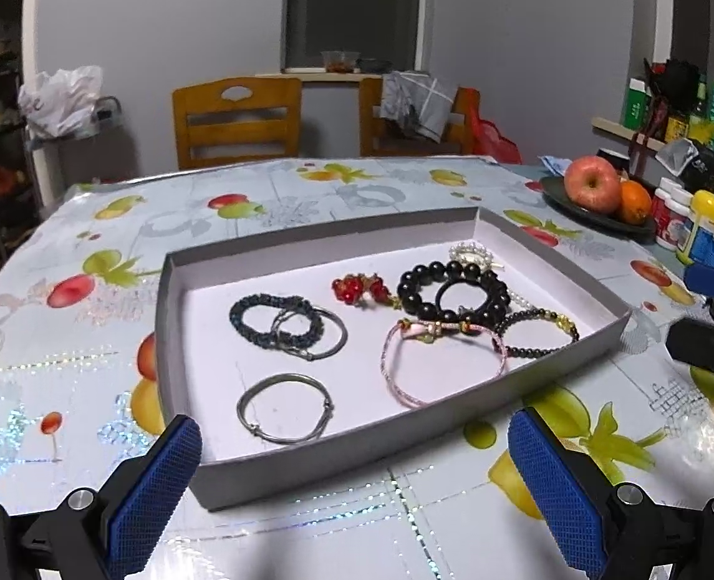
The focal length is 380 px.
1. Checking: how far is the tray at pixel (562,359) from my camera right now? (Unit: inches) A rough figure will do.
Approximately 8in.
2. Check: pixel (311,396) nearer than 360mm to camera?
Yep.
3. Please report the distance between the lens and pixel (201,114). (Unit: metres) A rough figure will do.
Approximately 1.10m.
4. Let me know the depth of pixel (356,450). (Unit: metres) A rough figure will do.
Approximately 0.15m.
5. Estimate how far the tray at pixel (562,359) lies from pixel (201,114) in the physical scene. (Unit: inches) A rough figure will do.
Approximately 50in.
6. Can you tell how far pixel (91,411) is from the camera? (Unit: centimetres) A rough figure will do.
Approximately 18cm.
